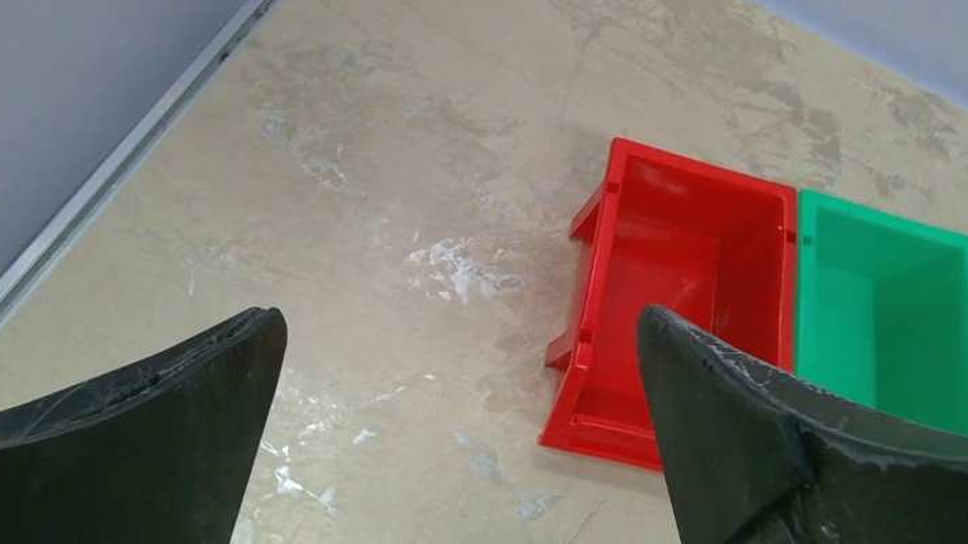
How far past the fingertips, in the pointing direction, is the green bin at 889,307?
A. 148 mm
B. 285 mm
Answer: A
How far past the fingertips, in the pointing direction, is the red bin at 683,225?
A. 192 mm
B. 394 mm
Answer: A
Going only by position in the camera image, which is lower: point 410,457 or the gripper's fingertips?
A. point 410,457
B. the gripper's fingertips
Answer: A
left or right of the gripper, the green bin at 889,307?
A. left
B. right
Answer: B
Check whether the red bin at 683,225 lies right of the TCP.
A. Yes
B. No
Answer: A
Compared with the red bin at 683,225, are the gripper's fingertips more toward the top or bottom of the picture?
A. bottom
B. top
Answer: A
